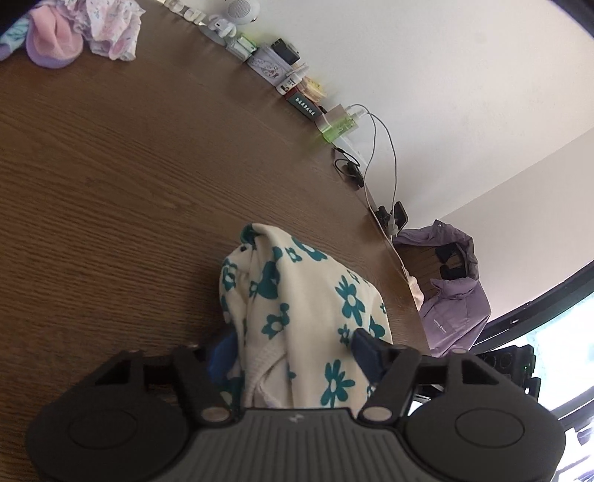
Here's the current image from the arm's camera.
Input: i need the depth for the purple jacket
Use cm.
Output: 85.0
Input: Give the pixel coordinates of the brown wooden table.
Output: (111, 178)
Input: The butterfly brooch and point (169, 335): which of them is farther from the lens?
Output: not in this picture
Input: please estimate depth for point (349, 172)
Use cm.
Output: 64.9
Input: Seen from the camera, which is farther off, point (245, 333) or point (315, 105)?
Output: point (315, 105)
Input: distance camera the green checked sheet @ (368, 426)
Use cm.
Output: not in view
